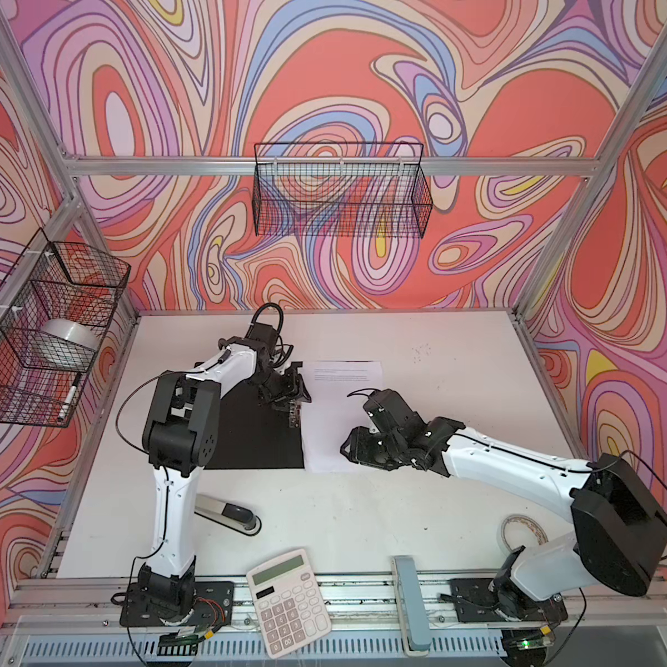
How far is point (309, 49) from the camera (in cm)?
78.4
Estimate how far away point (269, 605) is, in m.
0.73
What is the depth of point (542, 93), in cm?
83.2
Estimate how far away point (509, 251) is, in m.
1.14
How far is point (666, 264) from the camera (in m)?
0.77
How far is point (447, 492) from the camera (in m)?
0.90
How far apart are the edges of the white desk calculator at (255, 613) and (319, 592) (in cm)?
11.7
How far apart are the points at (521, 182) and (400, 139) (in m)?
0.32
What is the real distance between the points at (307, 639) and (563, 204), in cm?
112.1
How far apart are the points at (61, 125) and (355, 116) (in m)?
0.62
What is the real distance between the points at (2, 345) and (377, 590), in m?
0.81
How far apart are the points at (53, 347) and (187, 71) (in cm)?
59.2
